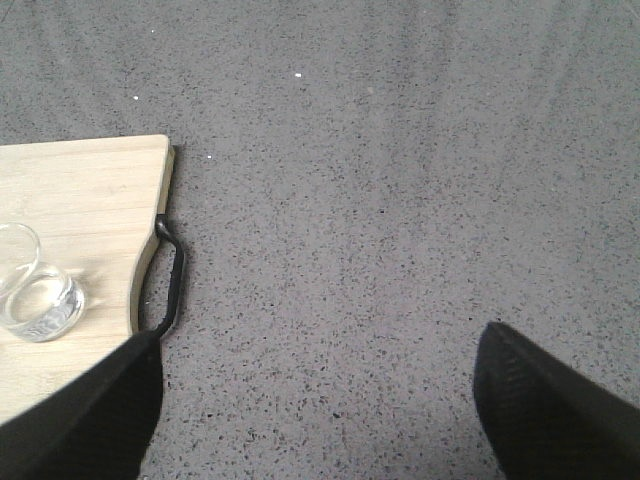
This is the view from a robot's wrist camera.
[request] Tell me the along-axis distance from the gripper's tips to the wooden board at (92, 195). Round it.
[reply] Something like 26 centimetres.
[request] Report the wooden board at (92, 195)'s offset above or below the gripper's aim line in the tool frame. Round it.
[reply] Shift 3 centimetres down.
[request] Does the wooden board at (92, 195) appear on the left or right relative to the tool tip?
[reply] Easy: left.
